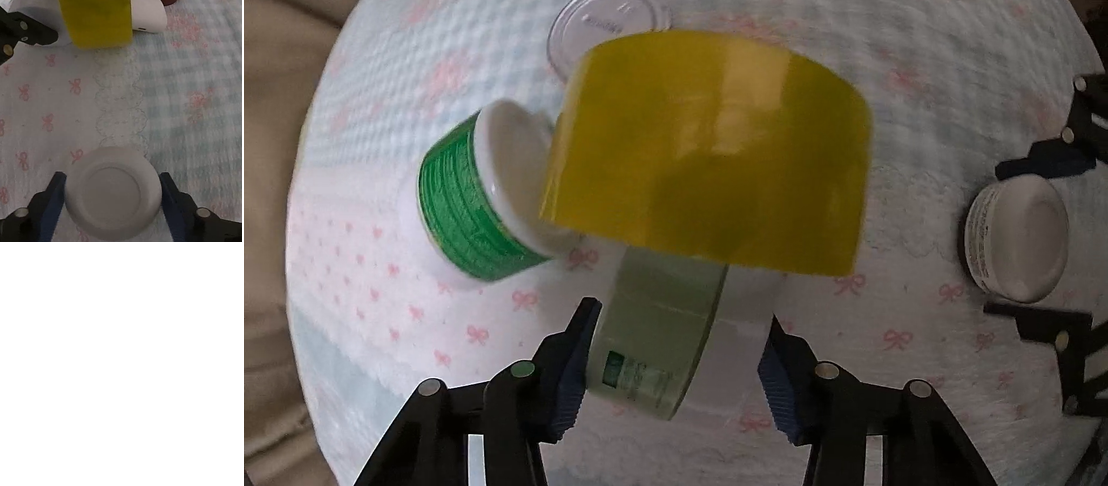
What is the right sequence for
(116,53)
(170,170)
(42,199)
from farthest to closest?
(116,53)
(170,170)
(42,199)

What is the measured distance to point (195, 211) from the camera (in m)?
0.075

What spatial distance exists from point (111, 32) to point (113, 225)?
11.6 cm

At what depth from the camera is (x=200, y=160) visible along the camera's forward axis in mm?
117

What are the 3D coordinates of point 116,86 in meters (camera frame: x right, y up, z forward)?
(-0.003, 0.025, 0.133)

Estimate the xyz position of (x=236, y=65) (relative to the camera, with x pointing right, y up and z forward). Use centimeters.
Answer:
(10.0, 4.9, 13.1)

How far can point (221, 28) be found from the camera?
140 mm

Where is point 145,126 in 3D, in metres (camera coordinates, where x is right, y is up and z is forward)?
(0.017, -0.004, 0.125)

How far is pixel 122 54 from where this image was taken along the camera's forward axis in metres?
0.138

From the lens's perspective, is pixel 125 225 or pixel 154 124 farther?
pixel 154 124

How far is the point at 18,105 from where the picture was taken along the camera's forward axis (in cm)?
13.2

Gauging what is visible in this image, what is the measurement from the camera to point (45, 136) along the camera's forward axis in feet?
0.413

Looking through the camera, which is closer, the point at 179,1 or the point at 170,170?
the point at 170,170

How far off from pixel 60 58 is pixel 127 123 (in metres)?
0.078

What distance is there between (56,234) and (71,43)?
15.3 cm

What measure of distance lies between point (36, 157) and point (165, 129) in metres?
0.095

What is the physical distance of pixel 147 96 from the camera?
5.11 inches

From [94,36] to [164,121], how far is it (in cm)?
7.4

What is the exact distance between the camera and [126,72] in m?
0.135

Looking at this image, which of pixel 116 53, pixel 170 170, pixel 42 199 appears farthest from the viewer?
pixel 116 53

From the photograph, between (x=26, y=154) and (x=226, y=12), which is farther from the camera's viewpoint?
(x=226, y=12)

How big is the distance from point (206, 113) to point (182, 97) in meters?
0.022

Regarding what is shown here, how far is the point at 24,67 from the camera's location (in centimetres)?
13.9
